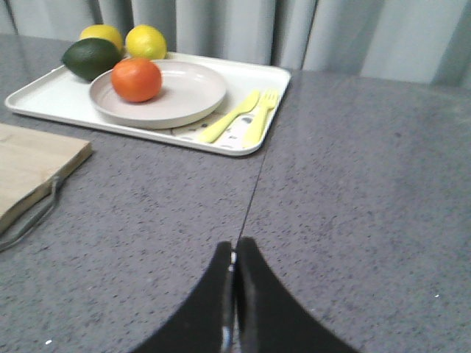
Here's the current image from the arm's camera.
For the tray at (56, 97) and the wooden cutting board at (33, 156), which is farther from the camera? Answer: The tray, I'd say.
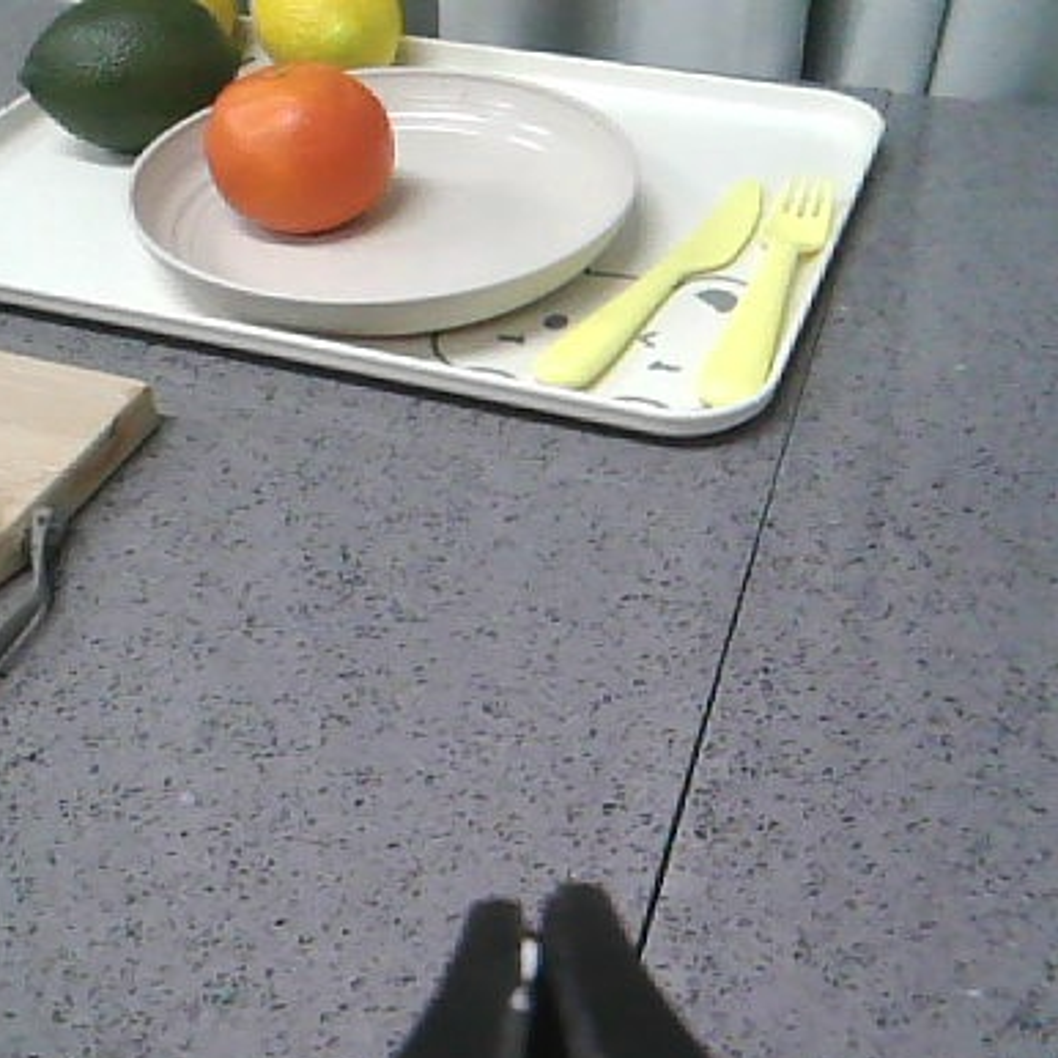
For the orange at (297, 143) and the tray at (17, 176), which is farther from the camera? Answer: The tray, I'd say.
